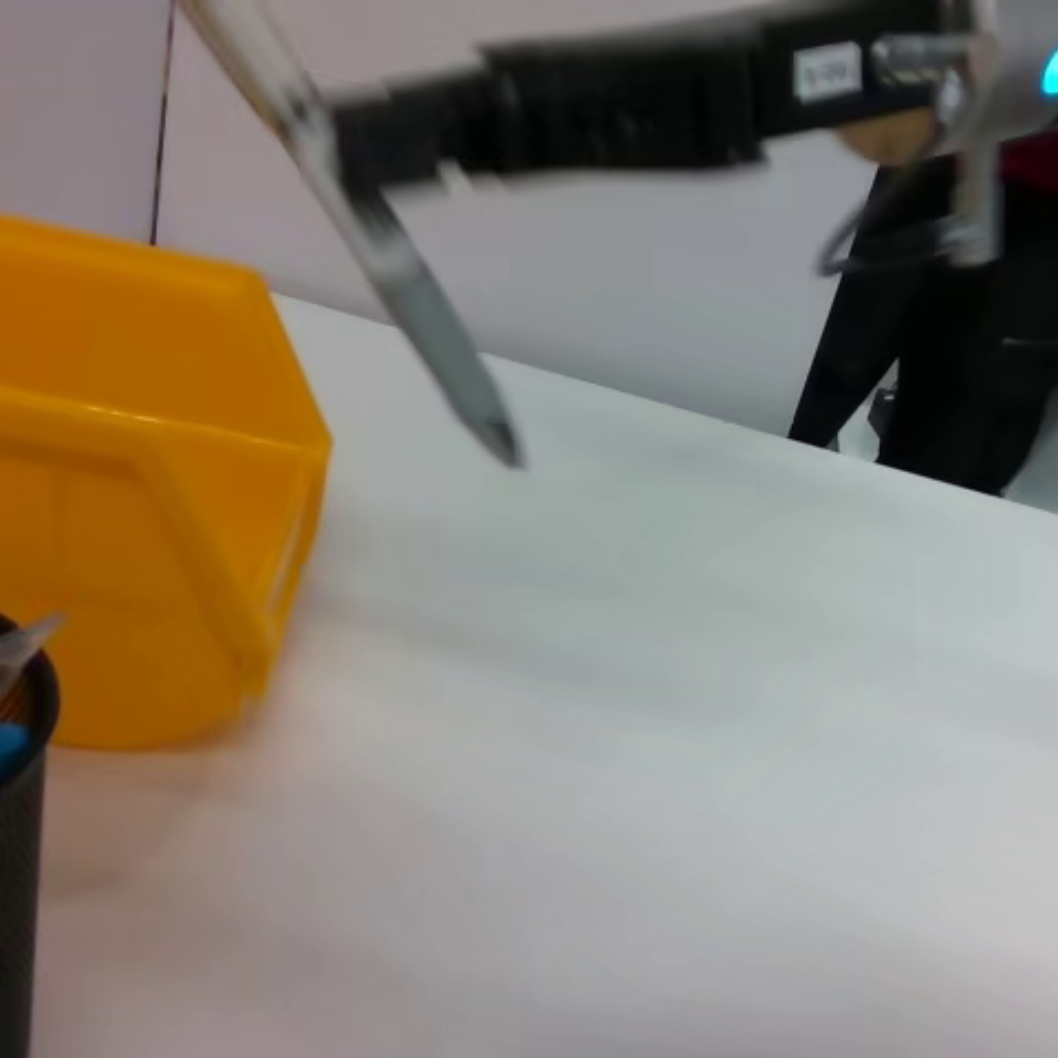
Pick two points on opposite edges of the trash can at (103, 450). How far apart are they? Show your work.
Actual size ≈ 17.6 cm
Edge pixels: (103, 239), (103, 748)
Apparent size = 748 - 239 = 509 px
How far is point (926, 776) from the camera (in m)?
0.510
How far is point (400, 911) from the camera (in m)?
0.391
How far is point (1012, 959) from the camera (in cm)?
43.1
